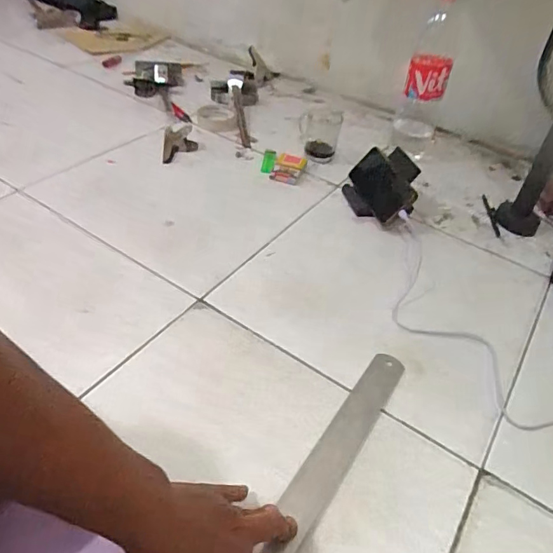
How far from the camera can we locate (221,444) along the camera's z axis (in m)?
0.500

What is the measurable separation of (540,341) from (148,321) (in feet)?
1.742

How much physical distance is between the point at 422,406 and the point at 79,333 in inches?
16.68

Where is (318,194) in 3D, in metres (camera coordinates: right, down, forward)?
(0.077, -0.150, 0.869)

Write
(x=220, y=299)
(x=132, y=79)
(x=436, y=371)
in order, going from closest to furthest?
(x=436, y=371) < (x=220, y=299) < (x=132, y=79)

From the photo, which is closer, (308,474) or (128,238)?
(308,474)

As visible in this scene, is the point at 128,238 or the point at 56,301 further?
the point at 128,238

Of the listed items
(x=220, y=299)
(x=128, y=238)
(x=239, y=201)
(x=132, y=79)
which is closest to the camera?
(x=220, y=299)

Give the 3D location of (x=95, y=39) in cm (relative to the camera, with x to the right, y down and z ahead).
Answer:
(-52.9, -69.3, 138.7)

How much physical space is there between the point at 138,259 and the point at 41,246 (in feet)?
0.458

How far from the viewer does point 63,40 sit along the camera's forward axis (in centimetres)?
129.1

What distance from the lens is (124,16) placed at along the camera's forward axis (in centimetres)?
159.0

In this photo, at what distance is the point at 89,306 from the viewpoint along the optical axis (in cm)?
62.6

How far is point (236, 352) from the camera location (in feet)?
1.964

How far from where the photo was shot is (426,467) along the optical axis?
503 mm

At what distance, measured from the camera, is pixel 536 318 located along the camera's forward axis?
2.259ft

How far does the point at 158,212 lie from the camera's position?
2.606 feet

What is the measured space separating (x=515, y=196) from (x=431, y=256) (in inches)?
10.06

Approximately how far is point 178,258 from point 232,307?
128mm

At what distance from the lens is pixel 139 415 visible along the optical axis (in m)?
0.515

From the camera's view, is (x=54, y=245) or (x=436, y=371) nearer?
(x=436, y=371)

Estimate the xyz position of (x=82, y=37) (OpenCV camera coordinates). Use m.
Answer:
(-0.548, -0.675, 1.336)

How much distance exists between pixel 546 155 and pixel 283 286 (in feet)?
1.623
